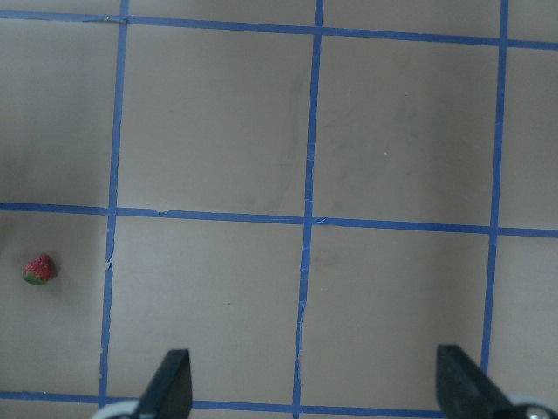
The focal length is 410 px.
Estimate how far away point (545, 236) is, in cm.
51.3
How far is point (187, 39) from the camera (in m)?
0.502
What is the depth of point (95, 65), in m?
0.500
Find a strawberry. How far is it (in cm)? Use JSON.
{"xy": [37, 272], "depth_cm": 47.4}
